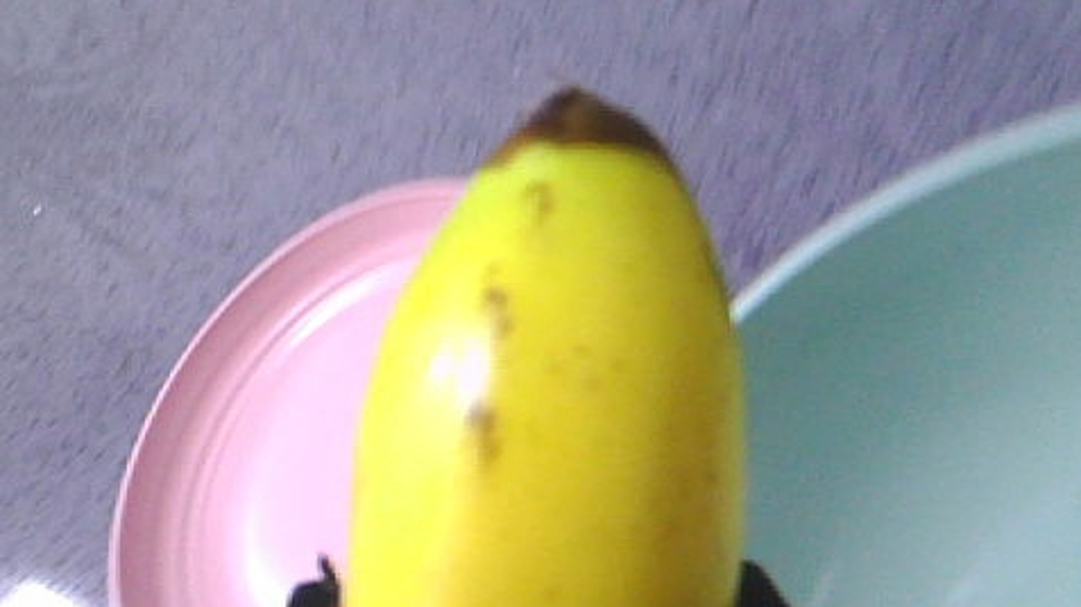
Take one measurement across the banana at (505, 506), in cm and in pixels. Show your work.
Real span ≈ 3.2 cm
Edge pixels: (354, 496), (741, 523)
Span in the image = √((741 - 354)² + (523 - 496)²) = 388 px
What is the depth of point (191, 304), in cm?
49.7
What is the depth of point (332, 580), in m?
0.32
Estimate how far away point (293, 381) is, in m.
0.43
